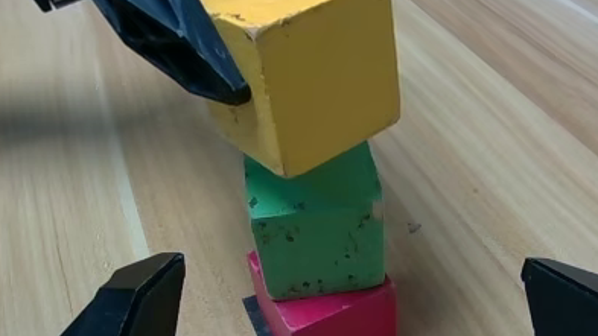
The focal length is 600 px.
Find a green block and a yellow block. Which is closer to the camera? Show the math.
Green block: pixel (317, 221), depth ≈ 17.8 cm
Yellow block: pixel (303, 26), depth ≈ 13.8 cm
Comparison: 13.8 < 17.8
Closer: yellow block
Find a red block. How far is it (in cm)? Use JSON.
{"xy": [327, 335], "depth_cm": 20.4}
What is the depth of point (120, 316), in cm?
9.8
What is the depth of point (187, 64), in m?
0.152
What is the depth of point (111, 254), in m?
0.282
